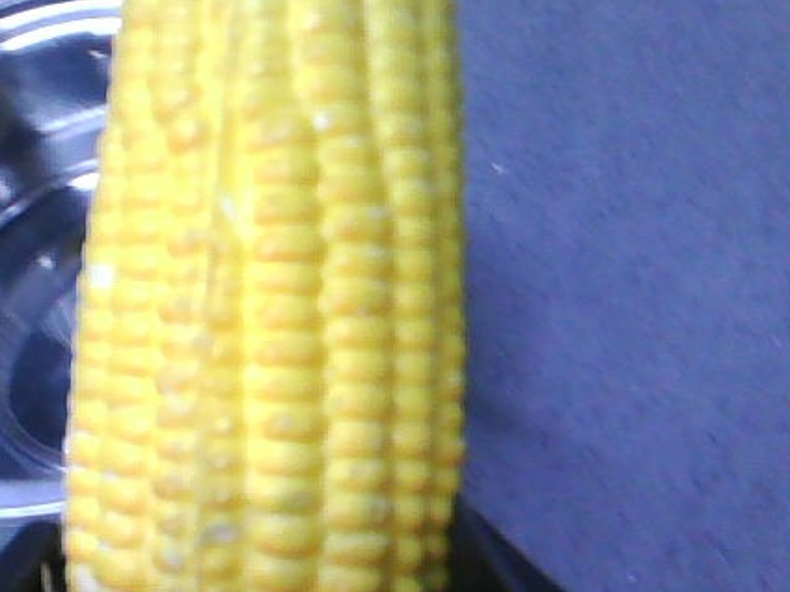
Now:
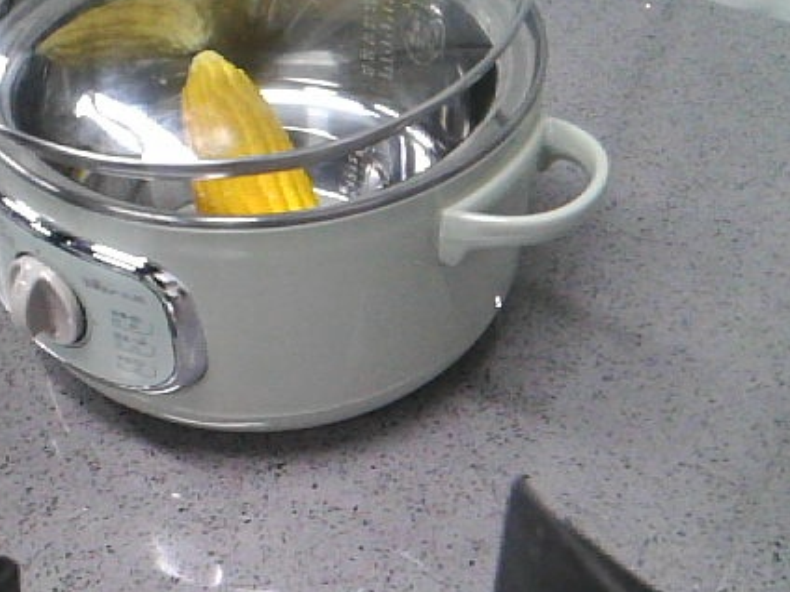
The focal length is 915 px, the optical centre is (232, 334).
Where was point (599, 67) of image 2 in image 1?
[504, 49]
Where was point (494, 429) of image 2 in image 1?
hidden
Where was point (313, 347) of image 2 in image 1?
hidden
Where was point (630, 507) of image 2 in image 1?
out of view
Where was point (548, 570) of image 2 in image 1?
on the gripper
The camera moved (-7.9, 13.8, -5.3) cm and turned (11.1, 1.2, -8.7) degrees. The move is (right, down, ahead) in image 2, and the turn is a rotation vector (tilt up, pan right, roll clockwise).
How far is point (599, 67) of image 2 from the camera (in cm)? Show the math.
Same point in image 1: (504, 49)
Lens distortion: small
Without the rotation = (504, 49) rotated by (-11.1, -1.2, 8.7) degrees = (499, 276)
Parallax in y = 276 − 67 = 209 px
Pixels from centre = 276 − 334 = -58 px
Depth = (focal length × move down − pixels from centre × move ahead) ÷ parallax = (915 × 13.8 − (-58) × (-5.3)) ÷ 209 = (12627 − 307.4) ÷ 209 = 12319.6 ÷ 209 = 58.9 cm
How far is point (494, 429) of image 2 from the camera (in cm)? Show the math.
Same point in image 1: hidden, so can't triangulate
Estimated depth ≈ 40.8 cm
